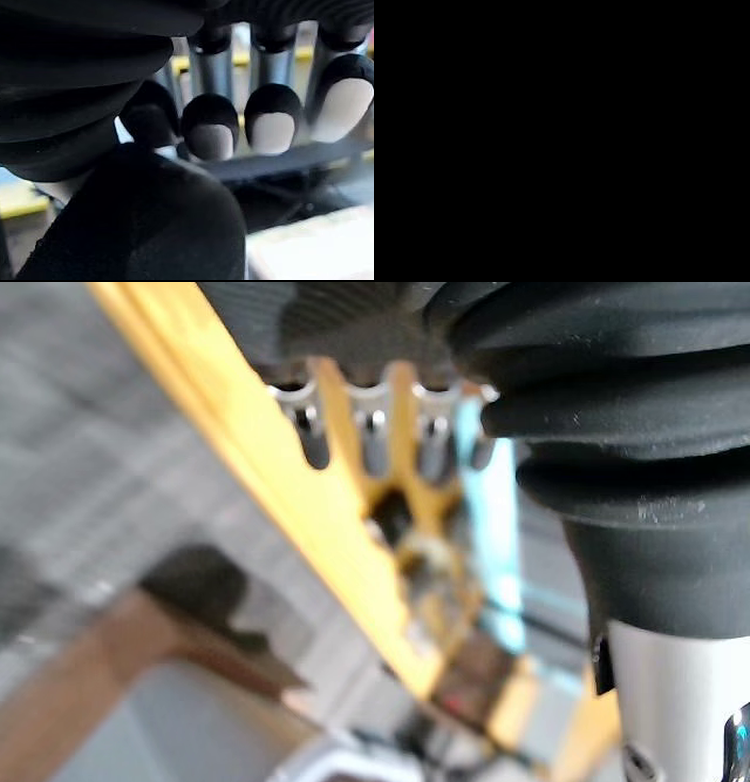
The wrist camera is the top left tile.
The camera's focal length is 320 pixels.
Please tell me the depth of pixel (187, 248) as seen from the camera. I need it in inches. -> 3
Pixel (192, 194) from pixel (26, 172), distance (inches)? -> 2
For this image, is the camera closer to pixel (341, 123) or not, when compared with pixel (1, 266)? Return a boolean. -> True
Pixel (26, 172) is how far from the camera (inches)? -> 4
distance from camera to pixel (192, 194) (inches)? -> 4
Please estimate how far pixel (138, 144) lies from pixel (1, 266). I need it in inches. -> 38
hey which is further back, pixel (138, 144) or pixel (7, 102) -> pixel (138, 144)
